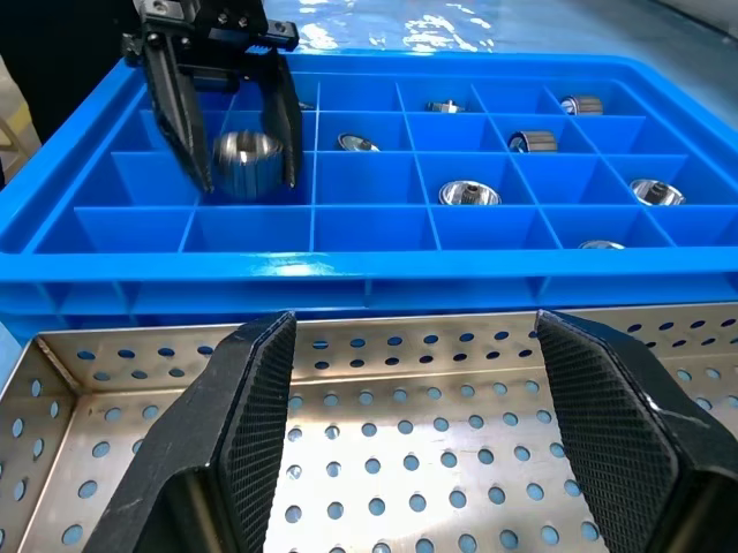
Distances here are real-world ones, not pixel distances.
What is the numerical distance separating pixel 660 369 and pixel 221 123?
0.262m

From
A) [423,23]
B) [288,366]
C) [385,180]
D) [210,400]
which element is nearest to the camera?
[210,400]

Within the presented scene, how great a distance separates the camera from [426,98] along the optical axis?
32.0 cm

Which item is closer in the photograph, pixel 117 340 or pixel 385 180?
pixel 117 340

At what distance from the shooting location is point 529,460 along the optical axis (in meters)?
0.176

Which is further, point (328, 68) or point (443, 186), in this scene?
point (328, 68)

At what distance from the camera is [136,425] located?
0.577ft

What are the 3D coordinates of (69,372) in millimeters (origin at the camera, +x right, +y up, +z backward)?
(-114, -37, -175)

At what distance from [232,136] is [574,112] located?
0.783 feet

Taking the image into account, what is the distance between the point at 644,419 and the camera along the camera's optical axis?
0.065m

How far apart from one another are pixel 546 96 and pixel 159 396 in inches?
12.18

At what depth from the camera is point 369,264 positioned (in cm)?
16.3

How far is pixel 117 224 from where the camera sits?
0.209 meters

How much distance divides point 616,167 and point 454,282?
0.532 ft

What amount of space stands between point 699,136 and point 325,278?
25.1cm

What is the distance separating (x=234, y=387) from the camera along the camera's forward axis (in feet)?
0.228

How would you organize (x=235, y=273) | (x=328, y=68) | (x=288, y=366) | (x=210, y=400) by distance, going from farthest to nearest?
(x=328, y=68)
(x=235, y=273)
(x=288, y=366)
(x=210, y=400)

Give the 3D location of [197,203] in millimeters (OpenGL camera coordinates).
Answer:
(-78, 35, -215)

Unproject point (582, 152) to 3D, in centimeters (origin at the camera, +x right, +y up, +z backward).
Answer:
(13.7, 7.7, -27.8)

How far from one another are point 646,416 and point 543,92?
31.2 cm

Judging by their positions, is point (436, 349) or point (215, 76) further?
point (215, 76)

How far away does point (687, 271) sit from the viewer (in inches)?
6.75

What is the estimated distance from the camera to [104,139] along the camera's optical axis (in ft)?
0.774
